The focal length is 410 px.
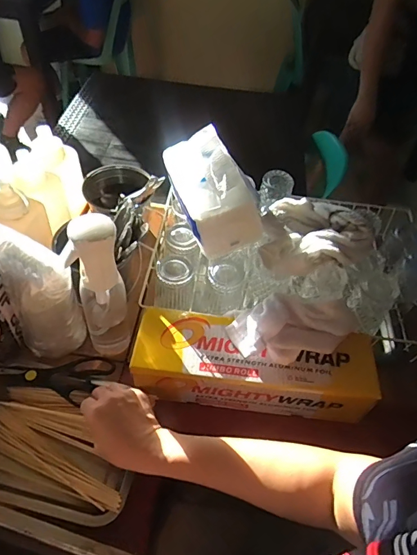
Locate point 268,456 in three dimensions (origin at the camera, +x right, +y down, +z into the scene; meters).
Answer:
(0.065, 0.195, 0.441)

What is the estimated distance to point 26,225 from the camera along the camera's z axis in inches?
26.24

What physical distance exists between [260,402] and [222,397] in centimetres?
6.1

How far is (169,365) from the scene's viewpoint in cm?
58.0

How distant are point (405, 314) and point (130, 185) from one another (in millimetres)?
595

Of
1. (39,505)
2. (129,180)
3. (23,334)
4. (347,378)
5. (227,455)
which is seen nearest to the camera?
(227,455)

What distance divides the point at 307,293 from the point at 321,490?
30.1cm

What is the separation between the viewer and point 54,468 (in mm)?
560

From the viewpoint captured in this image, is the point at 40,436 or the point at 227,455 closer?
the point at 227,455

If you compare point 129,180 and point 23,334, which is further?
point 129,180

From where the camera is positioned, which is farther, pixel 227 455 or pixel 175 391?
pixel 175 391

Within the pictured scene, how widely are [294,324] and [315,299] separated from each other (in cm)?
5.1

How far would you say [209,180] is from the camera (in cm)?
60.3

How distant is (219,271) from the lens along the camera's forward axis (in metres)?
0.66

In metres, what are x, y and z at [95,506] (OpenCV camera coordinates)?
(-0.143, 0.292, 0.516)

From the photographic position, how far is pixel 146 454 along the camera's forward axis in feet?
1.50

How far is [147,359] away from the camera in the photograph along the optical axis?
1.915 feet

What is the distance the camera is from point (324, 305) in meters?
0.61

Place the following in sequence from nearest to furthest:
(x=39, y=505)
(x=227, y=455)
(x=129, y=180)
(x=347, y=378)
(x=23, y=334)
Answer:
(x=227, y=455), (x=39, y=505), (x=347, y=378), (x=23, y=334), (x=129, y=180)

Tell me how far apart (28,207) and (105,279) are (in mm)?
210

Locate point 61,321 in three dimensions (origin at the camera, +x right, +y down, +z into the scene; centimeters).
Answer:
(-22.7, 6.9, 62.6)

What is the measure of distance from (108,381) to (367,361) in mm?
394

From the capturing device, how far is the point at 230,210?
23.14 inches
